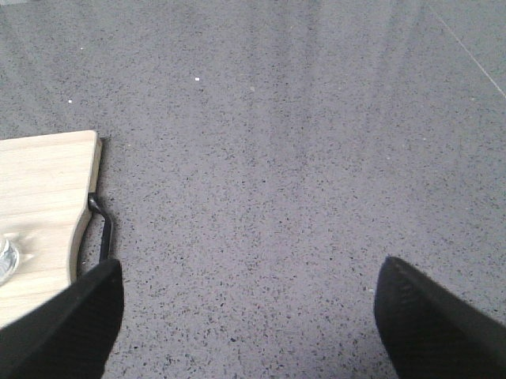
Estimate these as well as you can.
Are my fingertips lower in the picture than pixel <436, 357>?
no
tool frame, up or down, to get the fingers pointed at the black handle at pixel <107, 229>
down
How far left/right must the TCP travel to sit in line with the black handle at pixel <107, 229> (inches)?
left: 5.1
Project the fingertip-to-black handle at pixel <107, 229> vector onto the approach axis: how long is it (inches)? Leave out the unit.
8.3
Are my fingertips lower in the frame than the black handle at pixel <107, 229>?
yes
